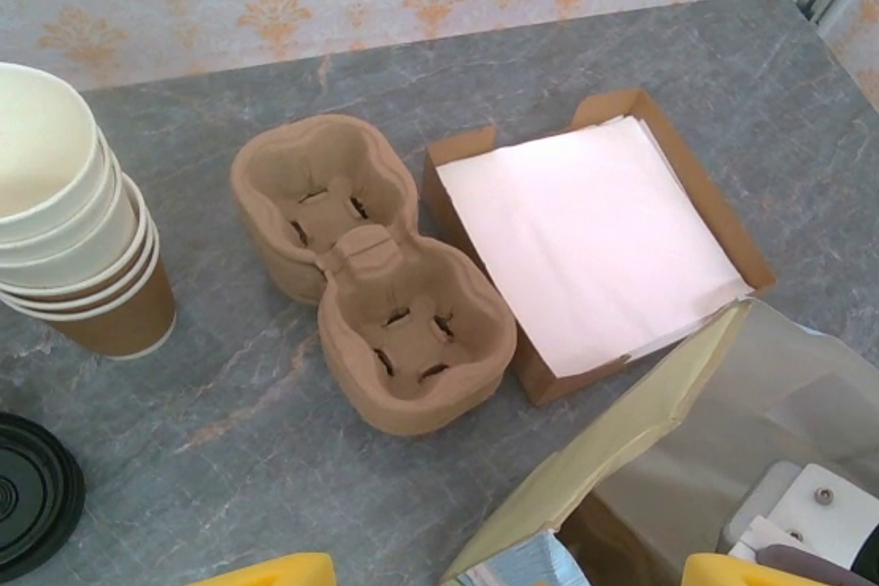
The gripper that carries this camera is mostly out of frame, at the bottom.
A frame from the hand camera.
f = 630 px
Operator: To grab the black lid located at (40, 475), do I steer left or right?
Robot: left
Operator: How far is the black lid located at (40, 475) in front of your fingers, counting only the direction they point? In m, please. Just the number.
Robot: 0.209
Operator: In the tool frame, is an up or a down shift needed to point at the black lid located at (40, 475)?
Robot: down
